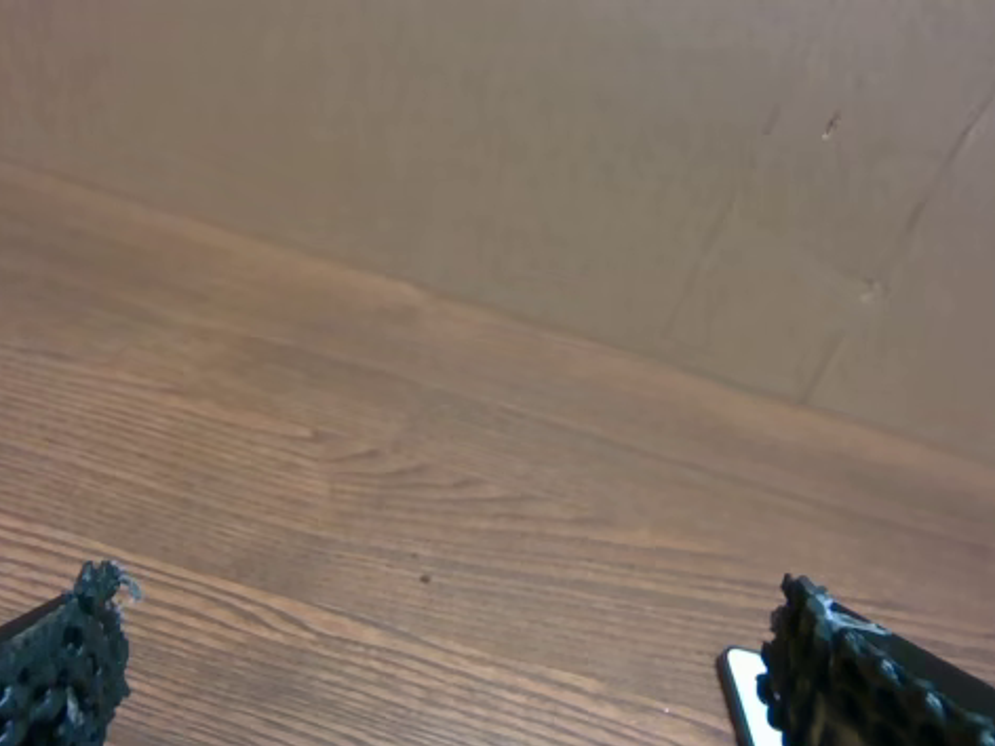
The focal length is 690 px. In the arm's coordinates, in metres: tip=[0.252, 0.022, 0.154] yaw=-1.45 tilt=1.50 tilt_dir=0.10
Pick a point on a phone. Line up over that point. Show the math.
Phone: pixel (740, 664)
Spot straight below the gripper: below the image
Error right in the image ≈ 0.193 m
Error up in the image ≈ 0.151 m
Image right, in the arm's axes = (cos(yaw), sin(yaw)) = (cos(-1.45), sin(-1.45)) = (0.121, -0.993)
Image up, in the arm's axes = (-sin(yaw), cos(yaw)) = (0.993, 0.121)
Move = error right * image right + error up * image up = 0.193 * (0.121, -0.993) + 0.151 * (0.993, 0.121) = (0.173, -0.173) m
Goal = tip + move = (0.252, 0.022) + (0.173, -0.173) = (0.425, -0.151) m
Distance to move = sqrt(0.173^2 + (-0.173)^2) = 0.245 m
Lined up already (within 0.02 m)? 0.245 >= 0.02, so no
